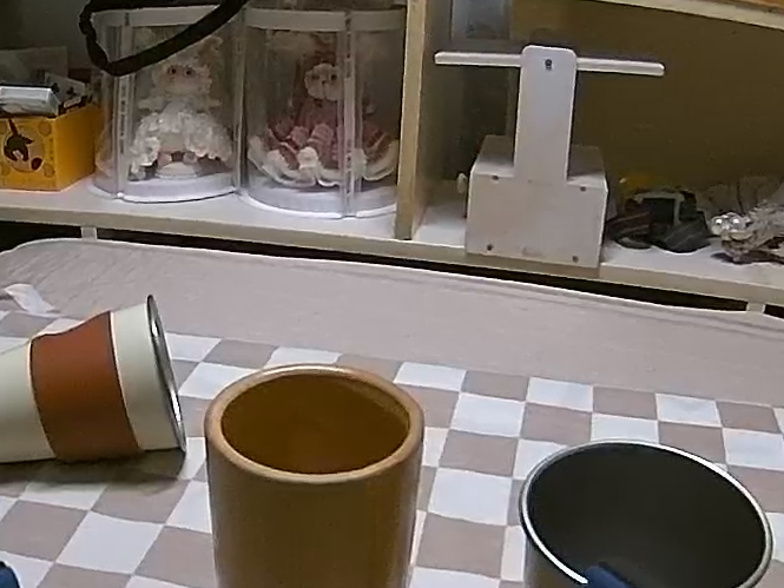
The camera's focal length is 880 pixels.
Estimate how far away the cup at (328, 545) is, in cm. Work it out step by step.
Actual span ≈ 6.6 cm
Opposite edges: (212, 545), (410, 545)
Span in the image = 410 - 212 = 198 px
Distance from the camera = focal length × actual span / span in the image = 880 × 6.6 / 198 = 29.3 cm
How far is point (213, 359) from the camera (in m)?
0.561
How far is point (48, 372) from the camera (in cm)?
43.0
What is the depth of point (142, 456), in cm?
47.0
